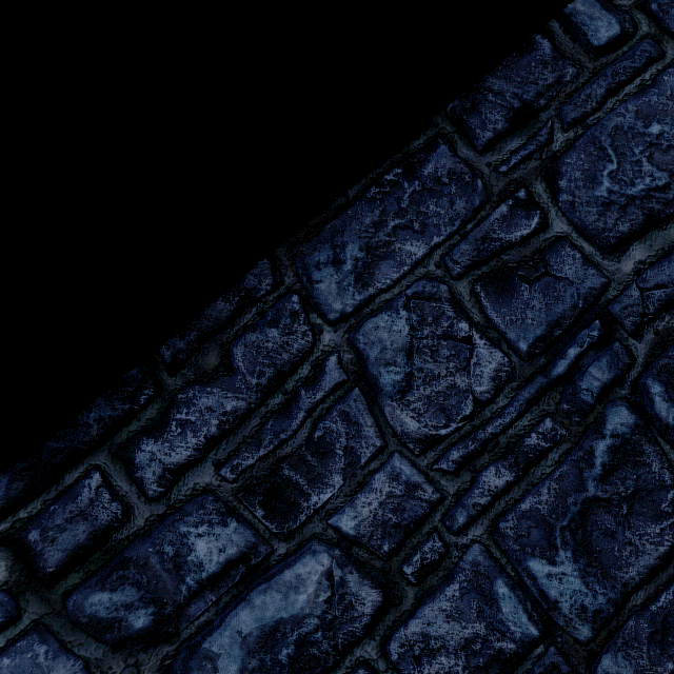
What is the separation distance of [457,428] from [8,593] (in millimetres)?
2303

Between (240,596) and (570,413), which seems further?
(570,413)

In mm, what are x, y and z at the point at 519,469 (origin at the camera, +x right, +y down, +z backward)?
(1001, 724, -1846)

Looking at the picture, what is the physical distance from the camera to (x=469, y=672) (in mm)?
1752

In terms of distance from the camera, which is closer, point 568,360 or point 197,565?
point 197,565

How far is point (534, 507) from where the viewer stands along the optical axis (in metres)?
1.83

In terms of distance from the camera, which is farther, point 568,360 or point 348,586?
point 568,360

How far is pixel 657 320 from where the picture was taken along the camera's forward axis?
76.2 inches

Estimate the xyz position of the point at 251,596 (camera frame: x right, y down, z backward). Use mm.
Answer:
(-448, 1356, -1761)

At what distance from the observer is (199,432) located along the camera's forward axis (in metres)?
1.83

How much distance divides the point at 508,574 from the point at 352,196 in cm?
225

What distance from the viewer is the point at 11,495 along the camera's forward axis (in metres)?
1.71

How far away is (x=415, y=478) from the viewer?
1.83 metres

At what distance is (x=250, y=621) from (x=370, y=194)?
2.41 meters

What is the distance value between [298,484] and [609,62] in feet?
10.2

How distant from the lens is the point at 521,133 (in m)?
2.01

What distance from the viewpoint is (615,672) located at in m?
1.77

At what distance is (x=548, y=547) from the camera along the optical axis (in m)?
1.81

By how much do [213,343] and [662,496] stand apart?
8.58ft

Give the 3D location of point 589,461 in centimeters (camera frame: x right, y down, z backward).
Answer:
(139, 69, -186)

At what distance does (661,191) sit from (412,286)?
161cm
